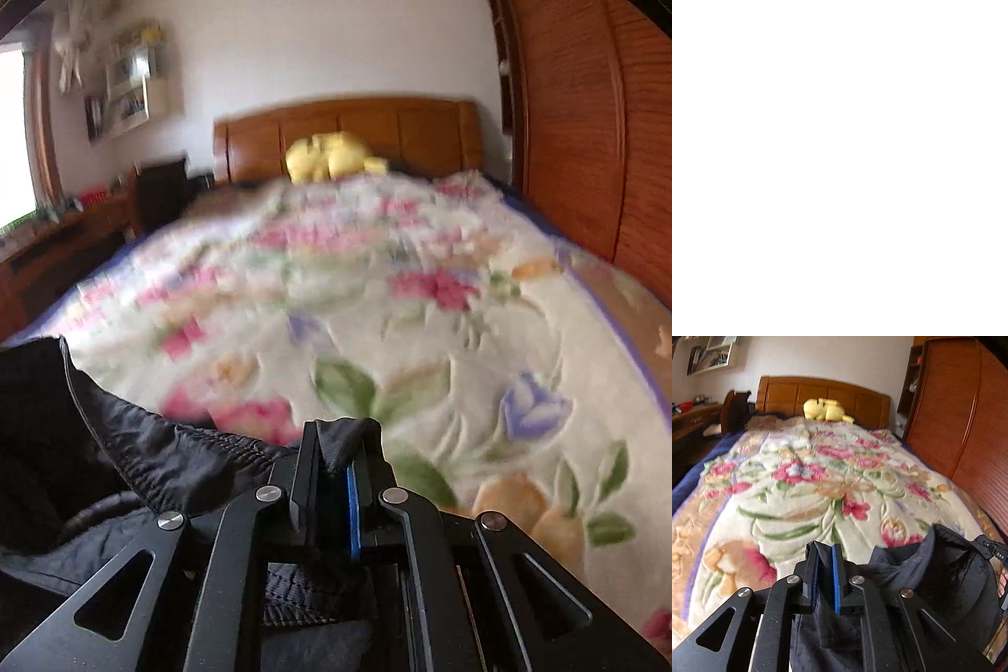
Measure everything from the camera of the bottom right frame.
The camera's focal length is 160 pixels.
Operator: Depth-wise, which is further back, the floral blanket @ 804,491 or the yellow plush toy @ 825,410?
Robot: the yellow plush toy
Operator: Can you tell if the wooden headboard @ 843,395 is closer to the camera than the spot at 695,462? (yes/no)
Robot: no
Operator: So how far away from us is the spot at 785,402 in this picture? No need to be exact.
Robot: 131 cm
Operator: Please compare the spot at 768,418 and the spot at 856,499 and say which is nearer to the camera.
Robot: the spot at 856,499
Operator: what depth is the spot at 889,545 at
No need to be exact.
Robot: 37 cm
Operator: Camera distance of the spot at 752,440? No need to be exact.
Robot: 77 cm
Operator: Depth to the spot at 765,631, please. No need to be exact.
Robot: 4 cm
